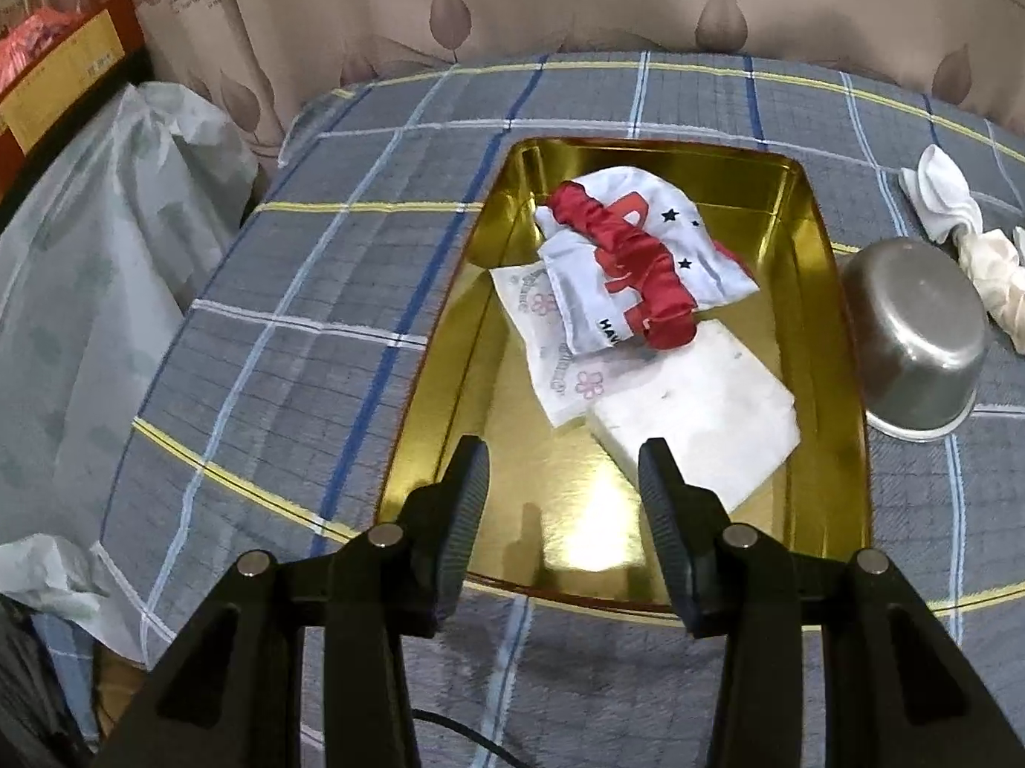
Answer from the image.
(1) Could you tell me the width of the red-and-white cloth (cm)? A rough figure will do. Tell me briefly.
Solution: Width-wise, the red-and-white cloth comes in at 8 cm.
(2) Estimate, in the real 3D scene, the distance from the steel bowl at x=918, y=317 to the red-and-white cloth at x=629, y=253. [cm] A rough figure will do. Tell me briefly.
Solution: Going straight from the steel bowl at x=918, y=317 to the red-and-white cloth at x=629, y=253 covers 15 cm.
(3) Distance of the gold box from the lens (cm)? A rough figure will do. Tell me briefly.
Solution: From the lens, the gold box is about 18 cm away.
